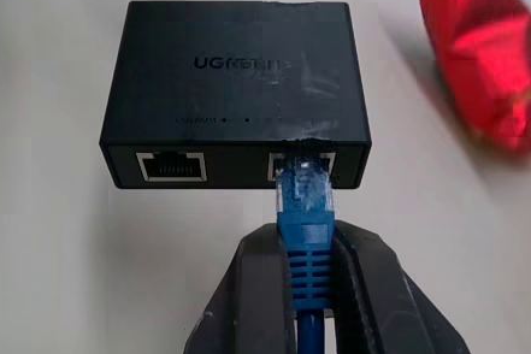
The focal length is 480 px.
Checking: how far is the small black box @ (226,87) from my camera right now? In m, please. 0.107
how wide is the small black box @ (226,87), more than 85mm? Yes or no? no
